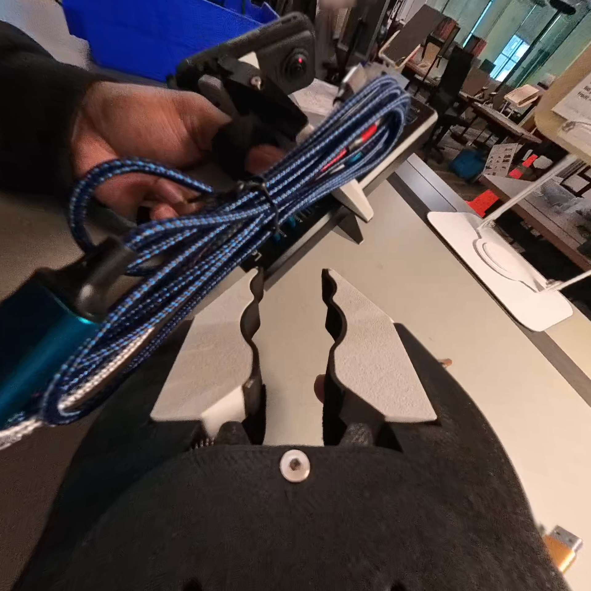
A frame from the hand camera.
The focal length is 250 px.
What's the distance from my viewpoint to the hub at pixel 416,128? Round it.
15cm
Can you tell me whether the blue bin at pixel 160,32 or the orange plug at pixel 563,550 is closer to the camera?
the orange plug
depth of the surface at 574,447
Round it.
23cm
how far is it the orange plug at pixel 563,550 to the blue bin at pixel 160,32
Round it.
64cm
what depth is the surface at 562,427 at
Round it.
24cm
please estimate depth for the surface at 335,110
Round it.
10cm
